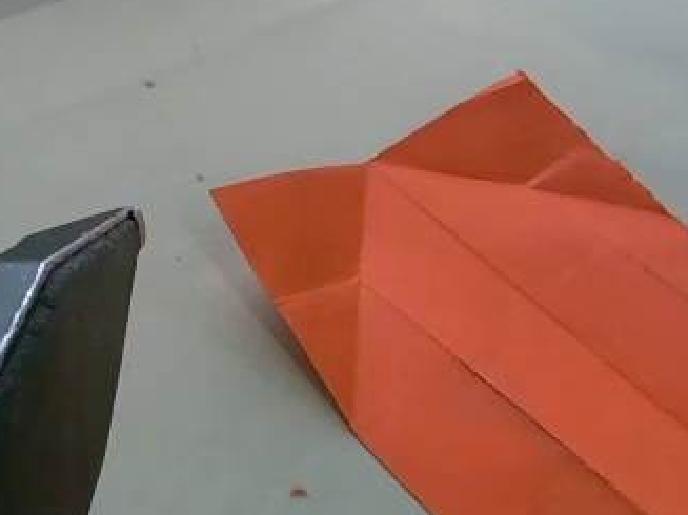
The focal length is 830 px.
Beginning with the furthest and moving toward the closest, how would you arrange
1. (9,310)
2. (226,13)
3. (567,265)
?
1. (226,13)
2. (567,265)
3. (9,310)

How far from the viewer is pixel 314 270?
0.237 metres

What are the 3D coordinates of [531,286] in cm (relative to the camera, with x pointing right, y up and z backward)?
(5.5, -0.8, -24.4)

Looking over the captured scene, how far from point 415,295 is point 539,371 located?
4.0 centimetres

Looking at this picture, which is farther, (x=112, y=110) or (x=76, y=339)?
(x=112, y=110)

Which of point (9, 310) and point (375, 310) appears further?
point (375, 310)

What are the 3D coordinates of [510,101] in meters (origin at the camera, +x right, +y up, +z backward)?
(0.063, 0.059, -0.309)

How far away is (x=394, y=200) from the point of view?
0.263 metres

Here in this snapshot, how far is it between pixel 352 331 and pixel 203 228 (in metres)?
0.054

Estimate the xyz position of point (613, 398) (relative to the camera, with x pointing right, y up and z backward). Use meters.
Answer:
(0.070, -0.037, -0.219)

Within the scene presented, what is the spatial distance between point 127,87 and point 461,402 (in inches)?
6.38

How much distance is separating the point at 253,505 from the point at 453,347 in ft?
0.227

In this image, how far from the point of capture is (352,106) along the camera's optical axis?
296 millimetres

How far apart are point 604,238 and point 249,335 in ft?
0.395

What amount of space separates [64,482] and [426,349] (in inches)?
6.04

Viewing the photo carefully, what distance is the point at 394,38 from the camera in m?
0.335

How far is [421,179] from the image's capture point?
27.3 cm

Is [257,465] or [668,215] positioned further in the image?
[668,215]

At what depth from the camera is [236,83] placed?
0.298m

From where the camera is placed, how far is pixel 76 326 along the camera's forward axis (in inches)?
3.17

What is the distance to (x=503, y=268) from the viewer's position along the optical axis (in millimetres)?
248

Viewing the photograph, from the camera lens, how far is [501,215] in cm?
26.5

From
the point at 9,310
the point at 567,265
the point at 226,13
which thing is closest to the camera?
the point at 9,310
